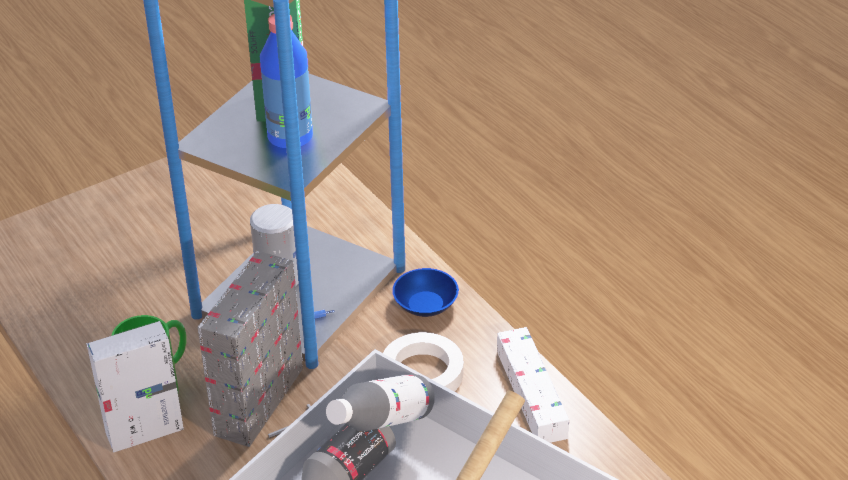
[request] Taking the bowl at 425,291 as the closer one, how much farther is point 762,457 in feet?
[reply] 2.3
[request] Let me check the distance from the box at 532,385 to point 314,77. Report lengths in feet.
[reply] 1.7
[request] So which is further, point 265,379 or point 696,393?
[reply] point 696,393
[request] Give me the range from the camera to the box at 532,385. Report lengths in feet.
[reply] 6.9
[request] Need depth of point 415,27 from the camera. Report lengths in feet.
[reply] 13.8
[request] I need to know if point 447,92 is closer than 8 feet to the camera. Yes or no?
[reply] No
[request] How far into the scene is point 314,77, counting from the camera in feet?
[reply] 7.2
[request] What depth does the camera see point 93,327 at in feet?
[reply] 7.4
